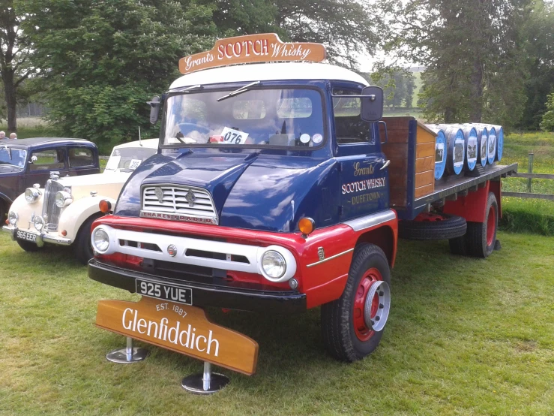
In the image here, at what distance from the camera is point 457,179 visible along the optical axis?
6191 millimetres

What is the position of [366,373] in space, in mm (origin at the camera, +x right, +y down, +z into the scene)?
(684, 1257, 3791)

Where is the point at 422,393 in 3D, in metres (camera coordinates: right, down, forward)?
(1.04, 1.32, 3.56)

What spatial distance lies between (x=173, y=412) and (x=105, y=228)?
146 cm

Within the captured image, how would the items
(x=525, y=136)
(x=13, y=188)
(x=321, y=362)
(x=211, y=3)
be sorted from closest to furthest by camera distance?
(x=321, y=362) < (x=13, y=188) < (x=211, y=3) < (x=525, y=136)

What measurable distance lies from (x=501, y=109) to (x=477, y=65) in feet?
7.43

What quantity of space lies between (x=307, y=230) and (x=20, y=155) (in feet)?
23.0

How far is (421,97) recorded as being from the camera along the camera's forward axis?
24.6 m

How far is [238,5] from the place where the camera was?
2161 centimetres

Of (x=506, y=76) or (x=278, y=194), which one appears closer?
(x=278, y=194)

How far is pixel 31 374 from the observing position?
3.77m

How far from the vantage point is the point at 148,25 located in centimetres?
1739

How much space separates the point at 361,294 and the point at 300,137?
1.35m

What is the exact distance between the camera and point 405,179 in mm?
4664

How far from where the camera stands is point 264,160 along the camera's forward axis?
3.88 m

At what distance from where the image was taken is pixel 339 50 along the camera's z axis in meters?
27.7

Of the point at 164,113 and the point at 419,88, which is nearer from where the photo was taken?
the point at 164,113

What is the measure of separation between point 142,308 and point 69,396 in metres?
0.77

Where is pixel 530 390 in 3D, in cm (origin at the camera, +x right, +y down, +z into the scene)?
(183, 132, 360)

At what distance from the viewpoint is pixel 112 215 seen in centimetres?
404

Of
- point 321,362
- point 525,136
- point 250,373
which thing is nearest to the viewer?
point 250,373

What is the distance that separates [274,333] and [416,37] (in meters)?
22.2

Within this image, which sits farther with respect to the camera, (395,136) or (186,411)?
(395,136)
